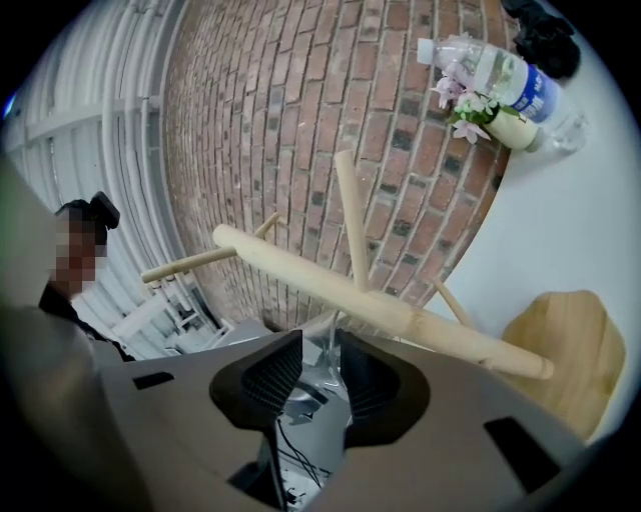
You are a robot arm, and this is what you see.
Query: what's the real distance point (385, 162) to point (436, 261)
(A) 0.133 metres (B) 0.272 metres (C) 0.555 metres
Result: B
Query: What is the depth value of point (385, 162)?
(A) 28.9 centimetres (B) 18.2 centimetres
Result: A
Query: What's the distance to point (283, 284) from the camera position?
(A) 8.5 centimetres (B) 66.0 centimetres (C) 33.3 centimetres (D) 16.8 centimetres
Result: B
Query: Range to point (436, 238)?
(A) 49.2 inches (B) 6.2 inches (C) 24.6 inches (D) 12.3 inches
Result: D
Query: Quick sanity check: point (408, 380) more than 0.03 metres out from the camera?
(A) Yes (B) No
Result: A
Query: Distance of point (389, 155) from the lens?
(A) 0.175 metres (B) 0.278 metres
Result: B
